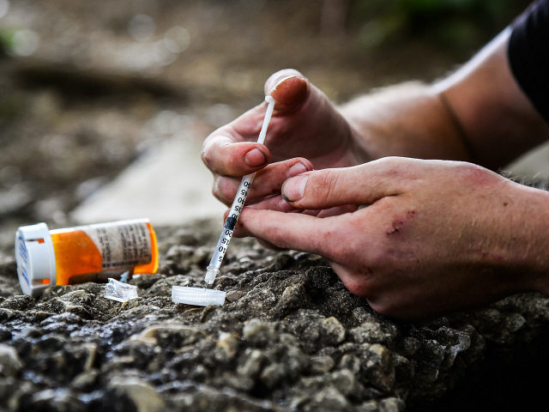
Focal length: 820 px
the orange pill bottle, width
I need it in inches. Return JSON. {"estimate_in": 1.4}
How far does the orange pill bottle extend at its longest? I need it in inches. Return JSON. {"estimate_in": 3.4}
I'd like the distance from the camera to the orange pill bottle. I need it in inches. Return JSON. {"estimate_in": 20.1}
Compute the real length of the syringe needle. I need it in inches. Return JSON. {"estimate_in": 4.6}
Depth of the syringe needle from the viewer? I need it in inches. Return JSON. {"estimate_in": 19.5}
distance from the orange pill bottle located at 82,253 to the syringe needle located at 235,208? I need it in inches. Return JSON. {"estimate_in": 3.9}
